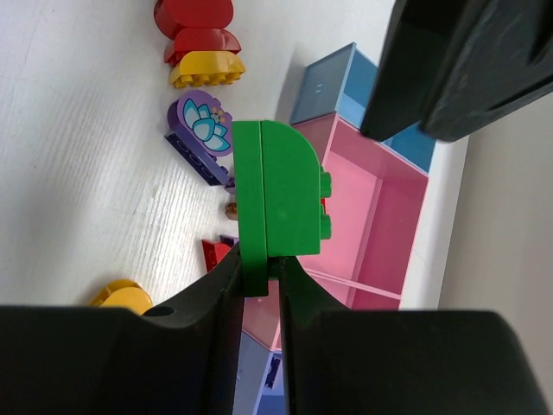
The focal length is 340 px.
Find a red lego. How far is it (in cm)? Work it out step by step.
Position in the image: (191, 39)
Edges: (166, 49), (233, 35)
Apparent size = √((233 - 166)² + (49 - 35)²) = 68 px
True size ≈ 6.1 cm
Depth = focal length · true size / apparent size = 340 · 6.1 / 68 = 30.5 cm
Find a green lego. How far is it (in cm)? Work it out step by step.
Position in the image: (282, 181)
Edges: (237, 209), (319, 204)
Apparent size = √((319 - 237)² + (209 - 204)²) = 82 px
True size ≈ 2.8 cm
Depth = focal length · true size / apparent size = 340 · 2.8 / 82 = 11.6 cm
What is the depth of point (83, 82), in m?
0.268
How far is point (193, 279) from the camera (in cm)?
32.7
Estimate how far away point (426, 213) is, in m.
0.532
